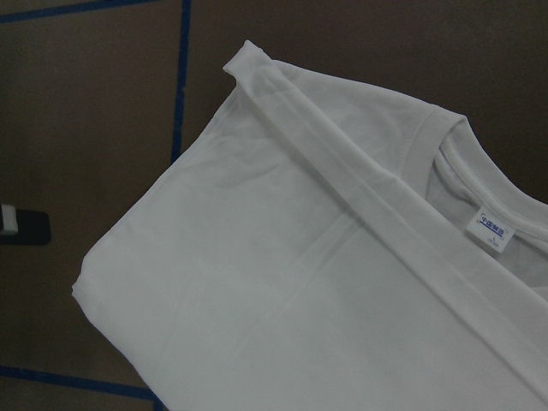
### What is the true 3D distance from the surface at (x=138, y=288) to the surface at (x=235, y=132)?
172 mm or so.

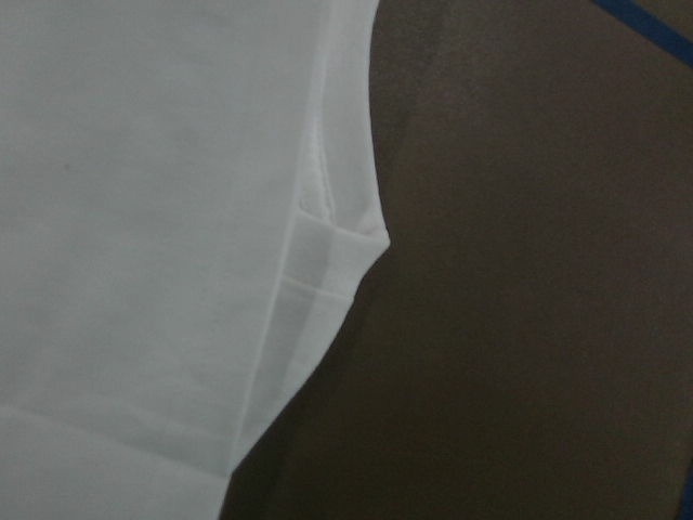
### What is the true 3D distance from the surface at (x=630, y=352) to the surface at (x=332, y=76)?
156 mm or so.

